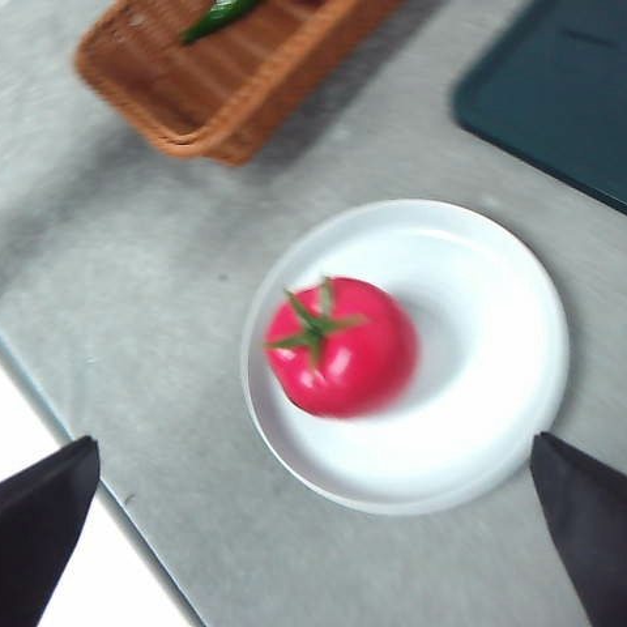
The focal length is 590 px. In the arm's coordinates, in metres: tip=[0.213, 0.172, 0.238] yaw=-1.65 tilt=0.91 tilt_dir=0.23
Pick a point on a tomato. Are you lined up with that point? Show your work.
Tomato: pixel (340, 346)
Where the gripper would land if lowered vertically: (467, 552)
Error right in the picture ≈ -0.041 m
Error up in the picture ≈ 0.089 m
Picture right, in the arm's axes = (cos(yaw), sin(yaw)) = (cos(-1.65), sin(-1.65)) = (-0.079, -0.997)
Picture up, in the arm's axes = (-sin(yaw), cos(yaw)) = (0.997, -0.079)
Move = error right · picture right + error up · picture up = -0.041 · (-0.079, -0.997) + 0.089 · (0.997, -0.079) = (0.092, 0.034) m
New position = tip + move = (0.213, 0.172) + (0.092, 0.034) = (0.305, 0.206) m
Distance to move = √(0.092² + 0.034²) = 0.098 m
Lined up (within 0.02 m)? 0.098 ≥ 0.02, so no
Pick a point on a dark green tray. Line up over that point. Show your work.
Dark green tray: pixel (598, 90)
Where the gripper would land if lowered vertically: (467, 552)
Error right in the picture ≈ 0.112 m
Error up in the picture ≈ 0.261 m
Picture right, in the arm's axes = (cos(yaw), sin(yaw)) = (cos(-1.65), sin(-1.65)) = (-0.079, -0.997)
Picture up, in the arm's axes = (-sin(yaw), cos(yaw)) = (0.997, -0.079)
Move = error right · picture right + error up · picture up = 0.112 · (-0.079, -0.997) + 0.261 · (0.997, -0.079) = (0.251, -0.132) m
New position = tip + move = (0.213, 0.172) + (0.251, -0.132) = (0.464, 0.040) m
Distance to move = √(0.251² + (-0.132)²) = 0.284 m
Lined up already (within 0.02 m)? 0.284 ≥ 0.02, so no
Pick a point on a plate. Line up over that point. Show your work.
Plate: pixel (482, 303)
Where the gripper would land if lowered vertically: (467, 552)
Error right in the picture ≈ 0.026 m
Error up in the picture ≈ 0.131 m
Picture right, in the arm's axes = (cos(yaw), sin(yaw)) = (cos(-1.65), sin(-1.65)) = (-0.079, -0.997)
Picture up, in the arm's axes = (-sin(yaw), cos(yaw)) = (0.997, -0.079)
Move = error right · picture right + error up · picture up = 0.026 · (-0.079, -0.997) + 0.131 · (0.997, -0.079) = (0.129, -0.036) m
New position = tip + move = (0.213, 0.172) + (0.129, -0.036) = (0.342, 0.136) m
Distance to move = √(0.129² + (-0.036)²) = 0.134 m
Lined up already (within 0.02 m)? 0.134 ≥ 0.02, so no
